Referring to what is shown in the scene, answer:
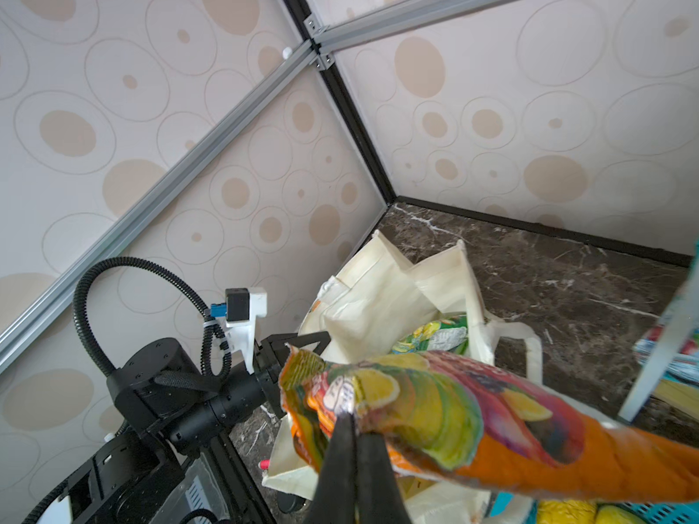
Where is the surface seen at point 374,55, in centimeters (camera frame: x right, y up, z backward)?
(4.9, 38.1, -57.2)

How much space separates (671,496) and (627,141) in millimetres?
480

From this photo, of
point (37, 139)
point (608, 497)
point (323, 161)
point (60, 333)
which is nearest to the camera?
point (608, 497)

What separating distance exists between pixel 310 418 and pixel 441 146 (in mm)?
652

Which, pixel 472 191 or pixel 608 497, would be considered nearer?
pixel 608 497

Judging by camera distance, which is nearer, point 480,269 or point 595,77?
point 595,77

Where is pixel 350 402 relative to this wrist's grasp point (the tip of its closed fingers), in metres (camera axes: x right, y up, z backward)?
(-0.001, 0.010, 0.006)

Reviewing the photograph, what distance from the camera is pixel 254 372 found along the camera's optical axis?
1.110 ft

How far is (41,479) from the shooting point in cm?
52.1

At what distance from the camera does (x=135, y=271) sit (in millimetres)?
527

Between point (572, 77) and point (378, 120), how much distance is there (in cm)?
40.0

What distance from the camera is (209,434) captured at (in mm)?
339

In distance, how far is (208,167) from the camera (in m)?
0.562

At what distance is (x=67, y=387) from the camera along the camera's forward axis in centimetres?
51.0

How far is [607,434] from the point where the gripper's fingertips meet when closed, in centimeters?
10.8

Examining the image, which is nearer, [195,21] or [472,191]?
[195,21]

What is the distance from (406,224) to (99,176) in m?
0.627

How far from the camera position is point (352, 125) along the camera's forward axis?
2.400 feet

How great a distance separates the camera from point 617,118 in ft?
1.312

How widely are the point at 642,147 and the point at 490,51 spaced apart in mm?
255

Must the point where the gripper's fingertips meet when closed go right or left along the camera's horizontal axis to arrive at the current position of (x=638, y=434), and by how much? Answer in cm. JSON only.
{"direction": "right", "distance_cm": 12.3}

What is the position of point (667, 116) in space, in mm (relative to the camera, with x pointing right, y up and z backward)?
(411, 176, -364)

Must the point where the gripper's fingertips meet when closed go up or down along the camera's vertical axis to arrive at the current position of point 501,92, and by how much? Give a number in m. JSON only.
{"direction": "up", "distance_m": 0.312}

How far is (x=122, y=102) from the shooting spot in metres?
0.456

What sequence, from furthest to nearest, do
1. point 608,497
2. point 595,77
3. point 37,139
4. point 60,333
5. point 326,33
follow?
point 326,33, point 60,333, point 37,139, point 595,77, point 608,497

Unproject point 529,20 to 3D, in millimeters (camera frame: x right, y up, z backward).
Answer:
(239, 300, -378)

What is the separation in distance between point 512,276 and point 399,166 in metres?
0.391
